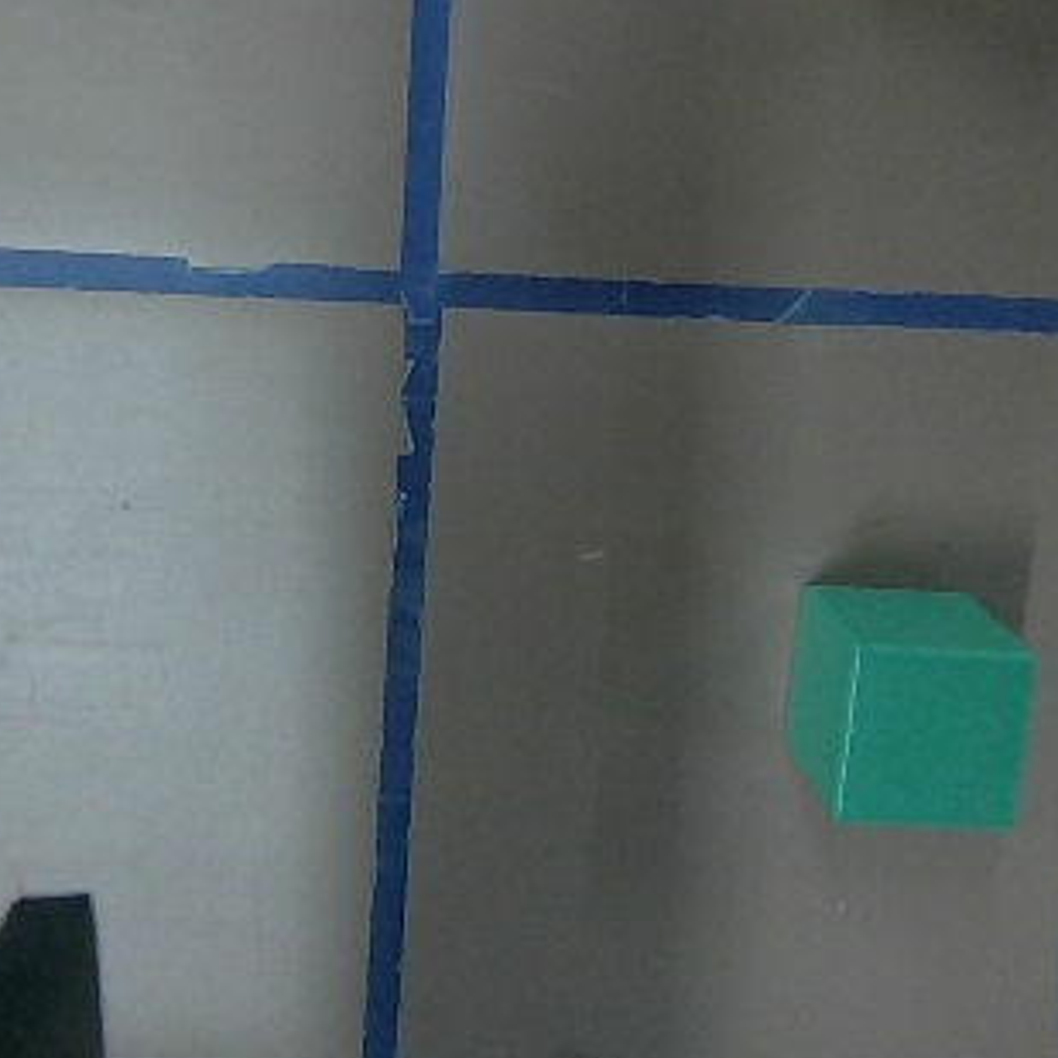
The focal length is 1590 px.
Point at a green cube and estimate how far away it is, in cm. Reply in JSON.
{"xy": [912, 686], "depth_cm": 40.7}
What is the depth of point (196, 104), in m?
0.419
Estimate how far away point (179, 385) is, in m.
0.432
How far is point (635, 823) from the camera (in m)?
0.463
